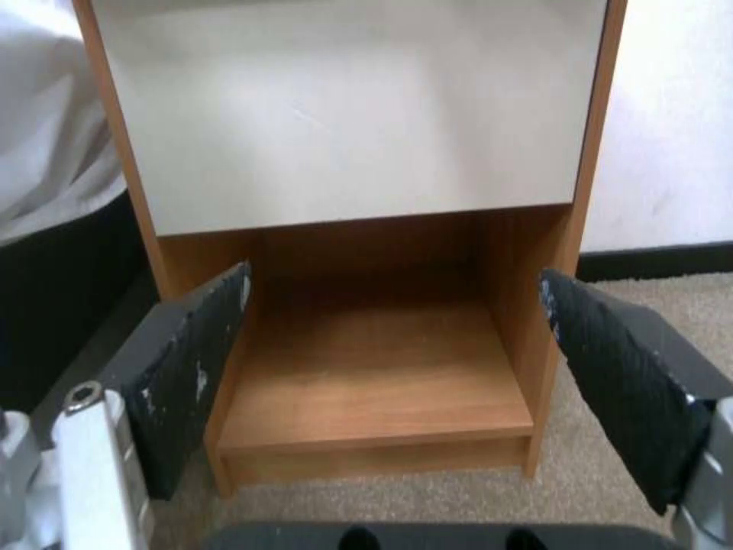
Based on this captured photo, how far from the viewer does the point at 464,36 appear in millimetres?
258

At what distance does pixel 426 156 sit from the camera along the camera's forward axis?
290 millimetres

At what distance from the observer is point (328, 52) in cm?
25.8

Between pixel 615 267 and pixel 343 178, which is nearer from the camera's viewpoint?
pixel 343 178

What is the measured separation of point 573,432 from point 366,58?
477mm

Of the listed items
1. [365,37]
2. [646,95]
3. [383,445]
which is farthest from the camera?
[646,95]

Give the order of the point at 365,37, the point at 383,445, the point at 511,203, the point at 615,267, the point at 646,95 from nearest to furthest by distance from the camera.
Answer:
the point at 365,37 < the point at 511,203 < the point at 383,445 < the point at 646,95 < the point at 615,267

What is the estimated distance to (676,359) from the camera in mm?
78

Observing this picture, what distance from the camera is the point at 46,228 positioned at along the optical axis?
0.289m

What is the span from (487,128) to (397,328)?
308mm

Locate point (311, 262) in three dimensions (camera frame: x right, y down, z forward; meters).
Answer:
(-0.098, -0.014, 0.669)

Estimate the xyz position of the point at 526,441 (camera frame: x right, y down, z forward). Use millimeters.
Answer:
(193, 152, 443)

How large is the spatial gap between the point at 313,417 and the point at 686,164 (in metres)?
0.698

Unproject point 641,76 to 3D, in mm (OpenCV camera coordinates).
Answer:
(437, -232, 582)

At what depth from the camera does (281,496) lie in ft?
1.506

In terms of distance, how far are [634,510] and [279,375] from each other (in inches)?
17.87

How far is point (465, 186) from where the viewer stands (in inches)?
11.98

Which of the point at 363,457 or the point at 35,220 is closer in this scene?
the point at 35,220

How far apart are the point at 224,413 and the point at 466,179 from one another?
0.358 m

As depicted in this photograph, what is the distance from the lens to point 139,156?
0.292 m

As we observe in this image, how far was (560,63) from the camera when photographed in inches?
10.77

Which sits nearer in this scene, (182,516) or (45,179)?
(45,179)

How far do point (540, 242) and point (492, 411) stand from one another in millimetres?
158
